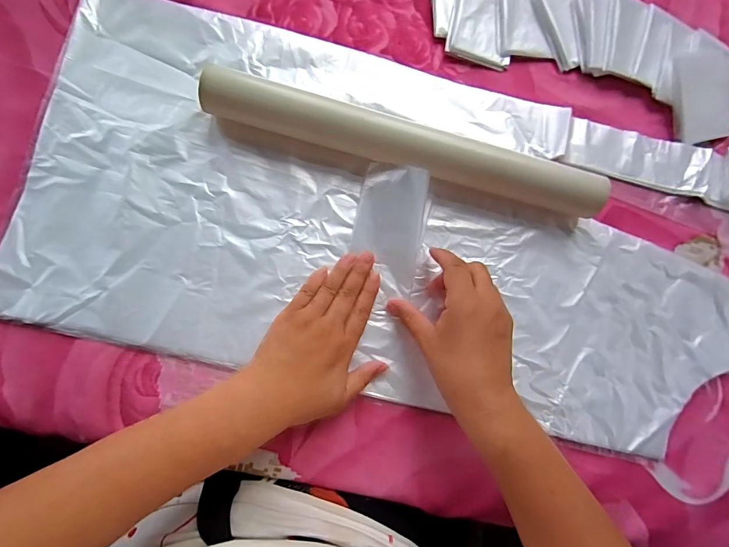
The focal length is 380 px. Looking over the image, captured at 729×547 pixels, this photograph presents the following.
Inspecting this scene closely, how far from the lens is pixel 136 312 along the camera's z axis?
1.017 ft

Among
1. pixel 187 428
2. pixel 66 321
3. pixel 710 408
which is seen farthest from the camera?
pixel 710 408

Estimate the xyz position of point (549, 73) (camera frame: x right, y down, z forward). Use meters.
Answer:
(0.185, -0.199, 0.392)

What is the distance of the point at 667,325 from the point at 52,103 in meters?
0.587

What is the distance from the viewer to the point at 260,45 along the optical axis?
13.82 inches

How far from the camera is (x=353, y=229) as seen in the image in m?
0.344

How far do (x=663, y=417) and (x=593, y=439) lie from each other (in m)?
0.070

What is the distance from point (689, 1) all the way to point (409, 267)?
0.420 meters

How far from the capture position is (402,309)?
1.057 ft

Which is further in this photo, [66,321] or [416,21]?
[416,21]

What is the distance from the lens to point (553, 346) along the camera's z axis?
0.348 m

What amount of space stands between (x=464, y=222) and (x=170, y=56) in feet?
1.004

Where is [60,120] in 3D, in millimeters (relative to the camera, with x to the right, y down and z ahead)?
(-263, -132, 325)

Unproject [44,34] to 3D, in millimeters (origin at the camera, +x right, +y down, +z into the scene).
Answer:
(-283, -210, 334)

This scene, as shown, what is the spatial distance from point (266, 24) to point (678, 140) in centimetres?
41.5

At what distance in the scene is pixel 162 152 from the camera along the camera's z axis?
12.97 inches

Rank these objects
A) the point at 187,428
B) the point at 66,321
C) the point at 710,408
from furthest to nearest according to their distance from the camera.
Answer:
the point at 710,408
the point at 66,321
the point at 187,428

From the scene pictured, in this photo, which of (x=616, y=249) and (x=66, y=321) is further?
(x=616, y=249)

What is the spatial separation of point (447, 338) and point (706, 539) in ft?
1.029

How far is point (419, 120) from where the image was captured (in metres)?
0.362

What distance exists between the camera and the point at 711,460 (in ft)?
1.146

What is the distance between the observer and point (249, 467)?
30.9 centimetres

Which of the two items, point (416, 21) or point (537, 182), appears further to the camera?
point (416, 21)
